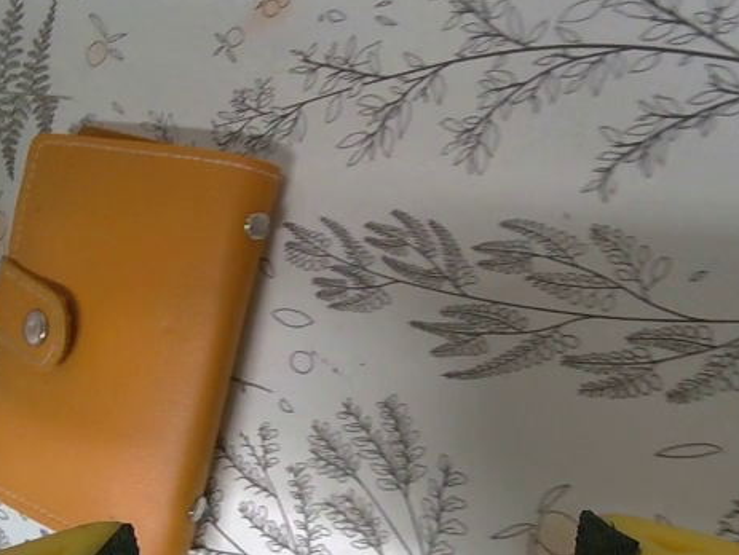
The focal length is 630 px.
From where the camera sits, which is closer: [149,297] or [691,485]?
[691,485]

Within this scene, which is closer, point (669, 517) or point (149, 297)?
point (669, 517)

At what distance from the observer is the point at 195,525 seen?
15.9 centimetres

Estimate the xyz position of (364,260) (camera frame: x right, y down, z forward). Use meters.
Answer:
(-0.001, -0.004, 0.148)

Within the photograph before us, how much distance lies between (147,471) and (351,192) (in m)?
0.08

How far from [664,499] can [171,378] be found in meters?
0.11

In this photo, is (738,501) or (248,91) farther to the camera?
(248,91)

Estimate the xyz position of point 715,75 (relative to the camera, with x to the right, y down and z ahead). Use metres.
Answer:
(0.066, -0.038, 0.122)

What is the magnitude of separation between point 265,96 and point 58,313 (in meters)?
0.08

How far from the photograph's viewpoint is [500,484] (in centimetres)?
12.9

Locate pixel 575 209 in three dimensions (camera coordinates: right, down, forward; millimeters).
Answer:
(42, -14, 130)

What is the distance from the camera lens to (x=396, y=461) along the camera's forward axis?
5.48 inches

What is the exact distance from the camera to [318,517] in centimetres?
14.5

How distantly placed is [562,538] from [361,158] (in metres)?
0.10

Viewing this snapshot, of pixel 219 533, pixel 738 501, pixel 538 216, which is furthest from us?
pixel 219 533

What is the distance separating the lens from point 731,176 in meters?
0.12

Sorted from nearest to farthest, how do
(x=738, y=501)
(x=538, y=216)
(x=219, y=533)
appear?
(x=738, y=501), (x=538, y=216), (x=219, y=533)

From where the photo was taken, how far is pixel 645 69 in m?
0.13

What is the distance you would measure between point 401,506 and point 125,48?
0.502 ft

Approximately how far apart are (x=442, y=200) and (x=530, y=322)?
3.4 centimetres

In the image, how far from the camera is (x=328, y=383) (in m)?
0.15

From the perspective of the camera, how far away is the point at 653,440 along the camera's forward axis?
11.9cm

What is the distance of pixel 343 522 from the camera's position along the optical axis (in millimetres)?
143
